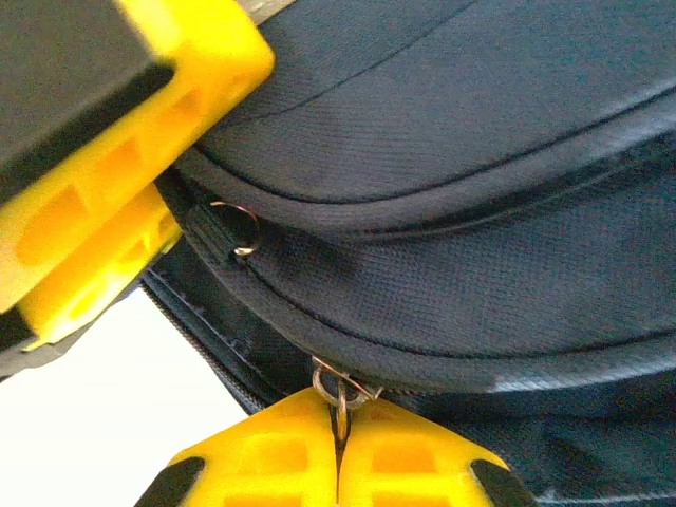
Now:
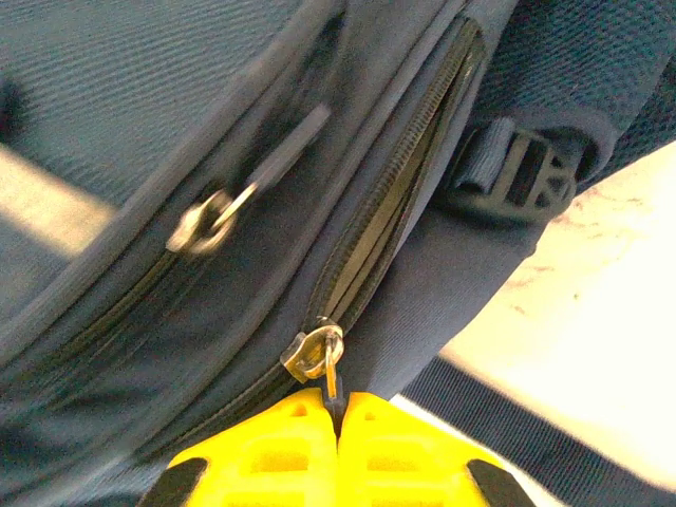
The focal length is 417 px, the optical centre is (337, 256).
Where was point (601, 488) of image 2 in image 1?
out of view
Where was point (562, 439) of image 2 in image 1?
out of view
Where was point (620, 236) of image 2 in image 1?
out of view
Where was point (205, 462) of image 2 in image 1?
on the gripper
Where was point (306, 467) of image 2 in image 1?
on the gripper
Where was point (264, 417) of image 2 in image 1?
on the gripper
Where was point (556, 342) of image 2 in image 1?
out of view
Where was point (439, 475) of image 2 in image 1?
on the gripper
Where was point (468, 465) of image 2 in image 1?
on the gripper
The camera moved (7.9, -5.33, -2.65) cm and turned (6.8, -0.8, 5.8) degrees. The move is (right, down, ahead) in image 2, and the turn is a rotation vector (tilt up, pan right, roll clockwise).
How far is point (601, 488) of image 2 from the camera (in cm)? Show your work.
Same point in image 1: out of view, so can't triangulate
Estimated depth ≈ 16.1 cm
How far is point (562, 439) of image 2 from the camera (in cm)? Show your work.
Same point in image 1: out of view, so can't triangulate
Estimated depth ≈ 16.7 cm
